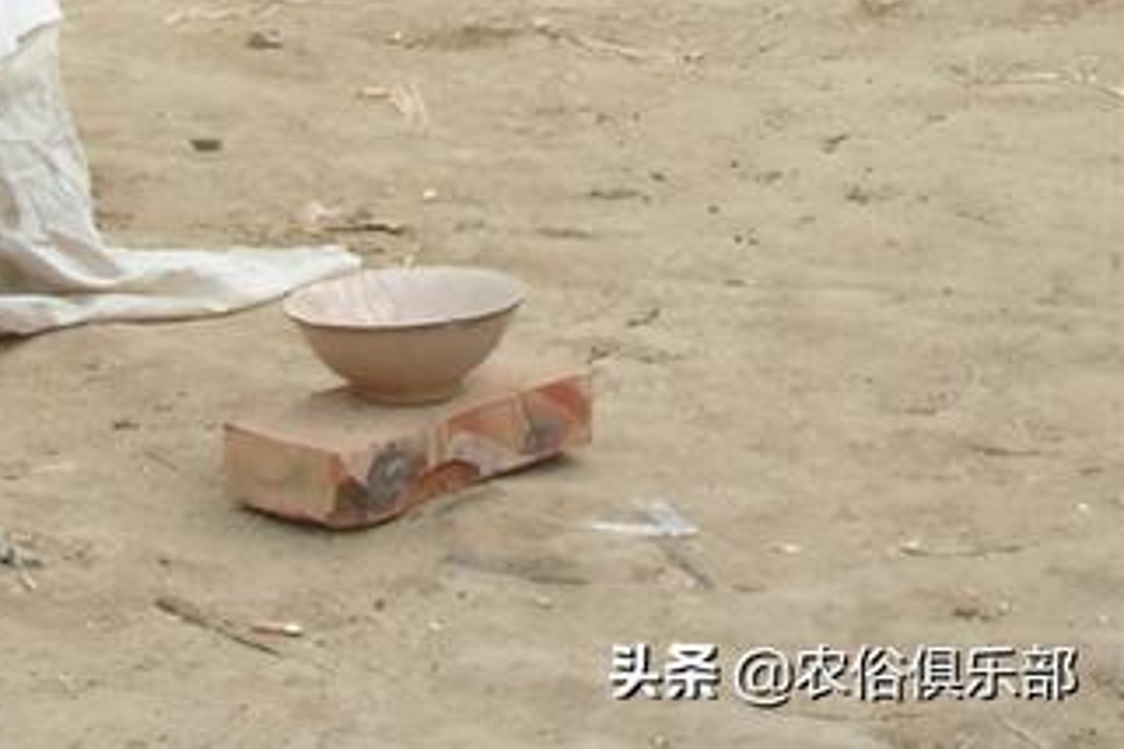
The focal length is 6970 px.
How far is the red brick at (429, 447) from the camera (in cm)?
618.3
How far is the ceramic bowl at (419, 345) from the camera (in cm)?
625.4
